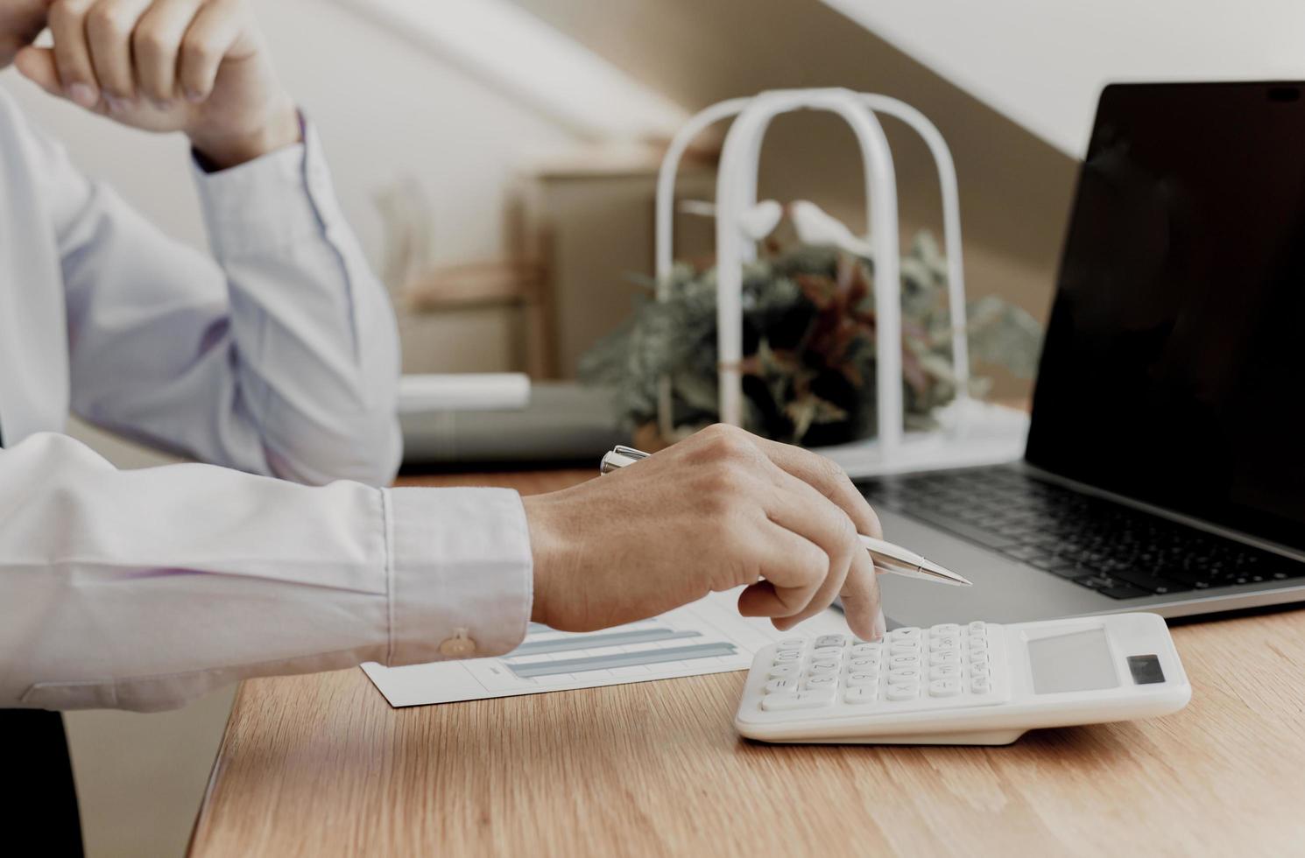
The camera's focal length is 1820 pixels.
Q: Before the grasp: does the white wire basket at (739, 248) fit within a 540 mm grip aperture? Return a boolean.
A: true
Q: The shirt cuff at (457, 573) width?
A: approx. 59 mm
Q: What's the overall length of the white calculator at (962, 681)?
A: approx. 159 mm
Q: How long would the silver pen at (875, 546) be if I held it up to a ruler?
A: approx. 145 mm
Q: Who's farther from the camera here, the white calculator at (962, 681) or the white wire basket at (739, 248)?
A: the white wire basket
